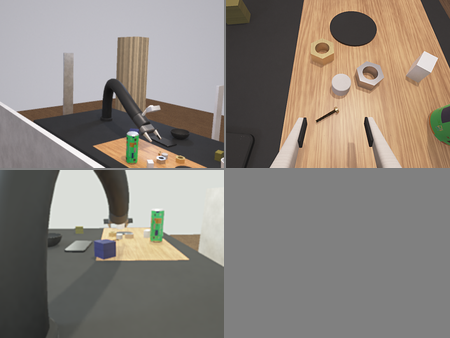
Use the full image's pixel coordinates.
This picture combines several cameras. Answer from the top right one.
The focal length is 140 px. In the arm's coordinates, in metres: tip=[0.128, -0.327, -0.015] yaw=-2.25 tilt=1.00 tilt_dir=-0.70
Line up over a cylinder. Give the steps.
Cylinder: pixel (341, 84)
Spot straight below the gripper: (334, 129)
Offset right in the picture ≈ 0.010 m
Offset up in the picture ≈ 0.059 m
Picture right, in the arm's axes = (cos(yaw), sin(yaw)) = (cos(-2.25), sin(-2.25)) = (-0.628, -0.778)
Picture up, in the arm's axes = (-sin(yaw), cos(yaw)) = (0.778, -0.628)
Move = offset right × picture right + offset up × picture up = 0.010 × (-0.628, -0.778) + 0.059 × (0.778, -0.628) = (0.040, -0.045) m
New position = tip + move = (0.128, -0.327) + (0.040, -0.045) = (0.168, -0.372) m
Length of the move = √(0.040² + (-0.045)²) = 0.060 m
Already lined up (within 0.02 m)? 0.060 ≥ 0.02, so no
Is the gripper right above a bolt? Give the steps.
Bolt: pixel (328, 114)
Spot straight below the gripper: (334, 129)
Offset right in the picture ≈ -0.009 m
Offset up in the picture ≈ 0.019 m
Picture right, in the arm's axes = (cos(yaw), sin(yaw)) = (cos(-2.25), sin(-2.25)) = (-0.628, -0.778)
Picture up, in the arm's axes = (-sin(yaw), cos(yaw)) = (0.778, -0.628)
Move = offset right × picture right + offset up × picture up = -0.009 × (-0.628, -0.778) + 0.019 × (0.778, -0.628) = (0.020, -0.005) m
New position = tip + move = (0.128, -0.327) + (0.020, -0.005) = (0.148, -0.332) m
Length of the move = √(0.020² + (-0.005)²) = 0.021 m
Lined up (within 0.02 m)? 0.021 ≥ 0.02, so no
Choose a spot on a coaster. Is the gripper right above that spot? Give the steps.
Coaster: pixel (353, 28)
Spot straight below the gripper: (334, 129)
Offset right in the picture ≈ 0.038 m
Offset up in the picture ≈ 0.192 m
Picture right, in the arm's axes = (cos(yaw), sin(yaw)) = (cos(-2.25), sin(-2.25)) = (-0.628, -0.778)
Picture up, in the arm's axes = (-sin(yaw), cos(yaw)) = (0.778, -0.628)
Move = offset right × picture right + offset up × picture up = 0.038 × (-0.628, -0.778) + 0.192 × (0.778, -0.628) = (0.126, -0.150) m
New position = tip + move = (0.128, -0.327) + (0.126, -0.150) = (0.254, -0.477) m
Length of the move = √(0.126² + (-0.150)²) = 0.196 m
Lined up (within 0.02 m)? 0.196 ≥ 0.02, so no
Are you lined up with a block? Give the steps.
Block: pixel (422, 66)
Spot straight below the gripper: (334, 129)
Offset right in the picture ≈ 0.131 m
Offset up in the picture ≈ 0.084 m
Picture right, in the arm's axes = (cos(yaw), sin(yaw)) = (cos(-2.25), sin(-2.25)) = (-0.628, -0.778)
Picture up, in the arm's axes = (-sin(yaw), cos(yaw)) = (0.778, -0.628)
Move = offset right × picture right + offset up × picture up = 0.131 × (-0.628, -0.778) + 0.084 × (0.778, -0.628) = (-0.017, -0.155) m
New position = tip + move = (0.128, -0.327) + (-0.017, -0.155) = (0.111, -0.482) m
Length of the move = √((-0.017)² + (-0.155)²) = 0.156 m
Lined up (within 0.02 m)? 0.156 ≥ 0.02, so no
